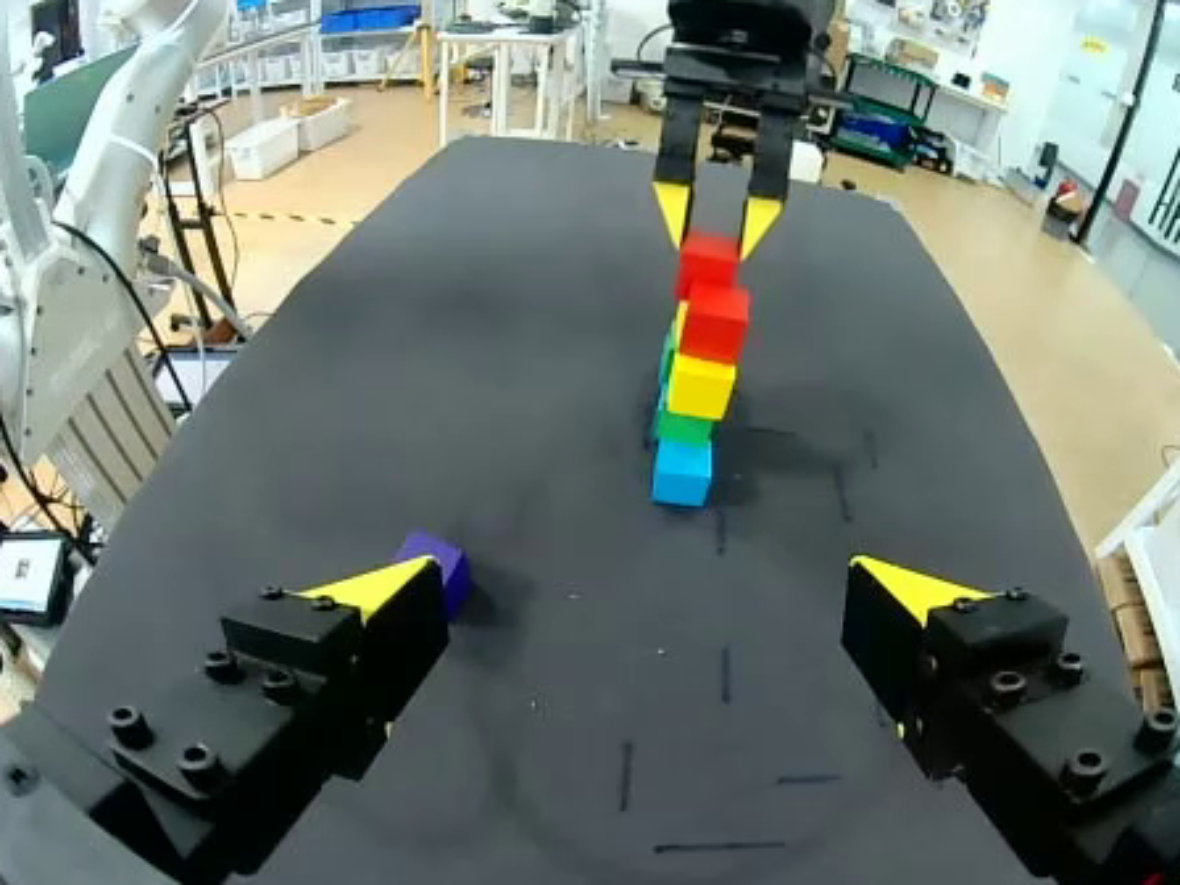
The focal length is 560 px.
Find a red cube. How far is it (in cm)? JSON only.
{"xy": [715, 330], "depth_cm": 27.7}
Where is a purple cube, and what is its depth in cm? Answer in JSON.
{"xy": [456, 559], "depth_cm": 24.0}
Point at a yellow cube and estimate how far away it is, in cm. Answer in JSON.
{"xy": [704, 383], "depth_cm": 28.8}
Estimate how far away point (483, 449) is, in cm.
33.2
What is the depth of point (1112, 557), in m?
1.206
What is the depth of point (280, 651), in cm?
6.1
